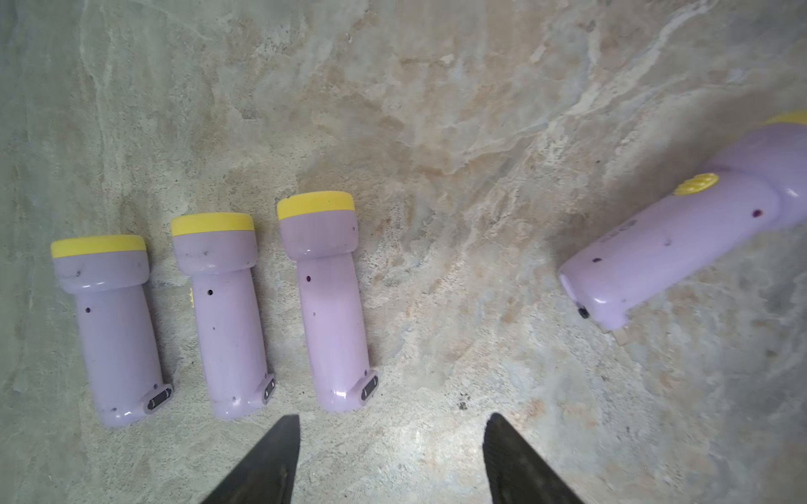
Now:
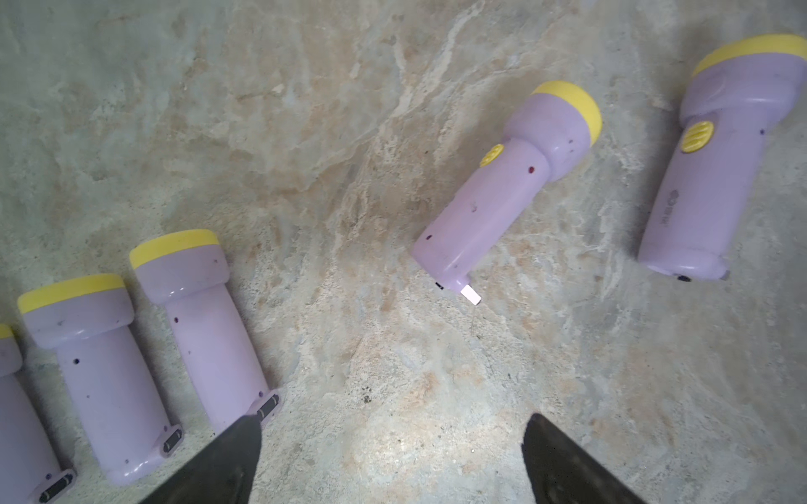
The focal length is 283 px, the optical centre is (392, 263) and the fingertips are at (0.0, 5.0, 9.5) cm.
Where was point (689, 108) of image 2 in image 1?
out of view
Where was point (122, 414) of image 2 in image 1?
[237, 353]
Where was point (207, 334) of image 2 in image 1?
[331, 300]
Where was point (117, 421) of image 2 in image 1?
[232, 359]
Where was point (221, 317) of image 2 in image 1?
[344, 286]
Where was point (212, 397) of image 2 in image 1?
[325, 363]
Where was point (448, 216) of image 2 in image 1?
[625, 241]
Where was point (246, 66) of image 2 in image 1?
[419, 27]
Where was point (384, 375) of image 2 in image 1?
[487, 387]
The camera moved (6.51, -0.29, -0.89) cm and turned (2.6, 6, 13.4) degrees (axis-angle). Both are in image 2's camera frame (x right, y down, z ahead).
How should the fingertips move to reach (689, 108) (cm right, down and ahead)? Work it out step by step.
Match in image 1: out of view, so can't triangulate
Depth by eye ≈ 17.3 cm
Right of the camera ≈ 18.2 cm
Down from the camera ≈ -9.0 cm
From the fingertips = (right, down, depth) − fingertips = (18.2, -9.0, 17.3) − (0.0, 5.0, 9.5) = (18.2, -14.0, 7.8) cm
Between the fingers? no
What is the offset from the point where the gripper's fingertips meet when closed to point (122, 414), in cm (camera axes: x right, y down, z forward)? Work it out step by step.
Match in image 1: (237, 353)
Lens distortion: small
Without the rotation = (237, 353) rotated by (-2.6, -6, -13.4) degrees = (222, 414)
Disparity in x = 222 − 122 = 100 px
Pixels from centre = 222 − 392 = -170 px
Depth = (focal length × move right − pixels from centre × move ahead) ÷ disparity = (283 × 6.51 − (-170) × (-0.89)) ÷ 100 = (1842.33 − 151.3) ÷ 100 = 1691.03 ÷ 100 = 16.9 cm
Right of the camera ≈ -16.2 cm
Down from the camera ≈ 8.4 cm
From the fingertips = (right, down, depth) − fingertips = (-16.2, 8.4, 16.9) − (0.0, 5.0, 9.5) = (-16.2, 3.4, 7.4) cm
Between the fingers? no
